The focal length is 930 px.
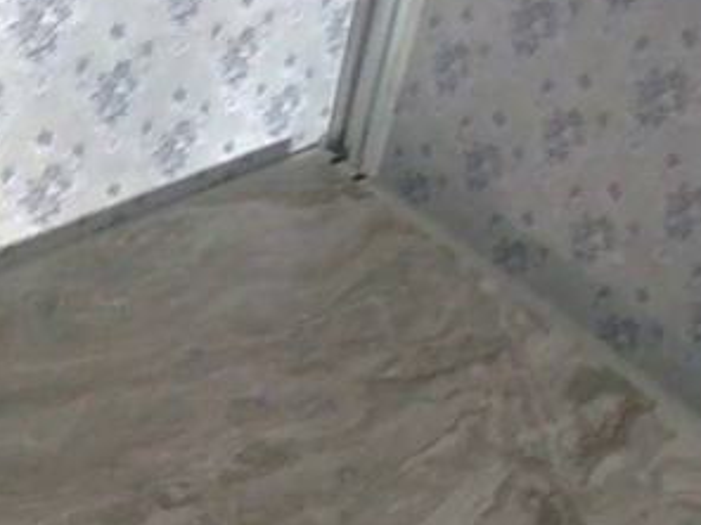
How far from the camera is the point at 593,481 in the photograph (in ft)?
1.97

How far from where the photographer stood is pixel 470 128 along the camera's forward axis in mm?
809

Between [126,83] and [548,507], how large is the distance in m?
0.41

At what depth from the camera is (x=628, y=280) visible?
75.0cm

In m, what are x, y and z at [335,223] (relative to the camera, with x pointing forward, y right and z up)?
(0.758, -0.013, 0.030)

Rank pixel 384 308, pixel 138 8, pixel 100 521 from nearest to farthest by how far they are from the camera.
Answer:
pixel 100 521, pixel 138 8, pixel 384 308

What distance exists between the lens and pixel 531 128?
0.77m

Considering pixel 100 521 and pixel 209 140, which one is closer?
pixel 100 521

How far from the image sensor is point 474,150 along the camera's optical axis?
2.674 ft

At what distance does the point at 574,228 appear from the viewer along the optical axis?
0.77m

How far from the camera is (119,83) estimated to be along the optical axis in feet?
2.15

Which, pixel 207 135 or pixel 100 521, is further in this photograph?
pixel 207 135

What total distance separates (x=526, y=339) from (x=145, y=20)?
1.161ft

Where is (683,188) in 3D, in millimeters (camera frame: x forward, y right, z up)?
(693, 244, 54)

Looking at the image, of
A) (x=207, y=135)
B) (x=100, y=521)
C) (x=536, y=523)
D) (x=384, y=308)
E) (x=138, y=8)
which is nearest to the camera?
(x=100, y=521)

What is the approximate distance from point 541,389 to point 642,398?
79 mm

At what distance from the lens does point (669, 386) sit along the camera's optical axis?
2.484 feet

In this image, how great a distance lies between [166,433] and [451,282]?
27.1 cm

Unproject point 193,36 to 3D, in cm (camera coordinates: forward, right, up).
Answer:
(68.5, -11.4, 16.2)

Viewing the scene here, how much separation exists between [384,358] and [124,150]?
247 mm

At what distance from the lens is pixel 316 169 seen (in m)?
0.81

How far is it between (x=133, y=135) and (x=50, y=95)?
87 mm

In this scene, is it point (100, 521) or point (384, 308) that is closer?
point (100, 521)
